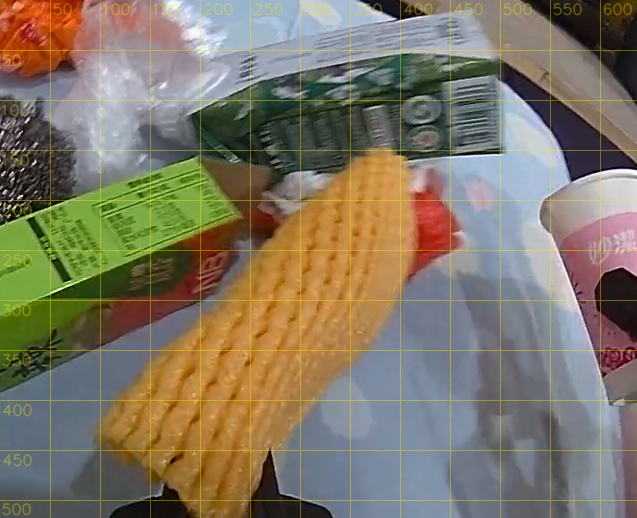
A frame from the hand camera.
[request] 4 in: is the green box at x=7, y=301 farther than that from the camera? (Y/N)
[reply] Y
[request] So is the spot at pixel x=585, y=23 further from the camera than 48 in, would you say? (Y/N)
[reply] N
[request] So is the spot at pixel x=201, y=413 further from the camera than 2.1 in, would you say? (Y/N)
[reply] Y
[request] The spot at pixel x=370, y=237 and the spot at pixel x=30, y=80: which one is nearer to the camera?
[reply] the spot at pixel x=370, y=237
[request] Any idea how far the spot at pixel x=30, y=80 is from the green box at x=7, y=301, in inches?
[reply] 5.8 in
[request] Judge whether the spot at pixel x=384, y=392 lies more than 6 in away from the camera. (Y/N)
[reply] Y
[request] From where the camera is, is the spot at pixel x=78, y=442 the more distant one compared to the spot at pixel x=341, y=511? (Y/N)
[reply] N
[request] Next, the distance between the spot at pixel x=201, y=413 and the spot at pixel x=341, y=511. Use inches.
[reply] 3.7 in
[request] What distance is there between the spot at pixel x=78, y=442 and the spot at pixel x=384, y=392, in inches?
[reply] 4.6 in
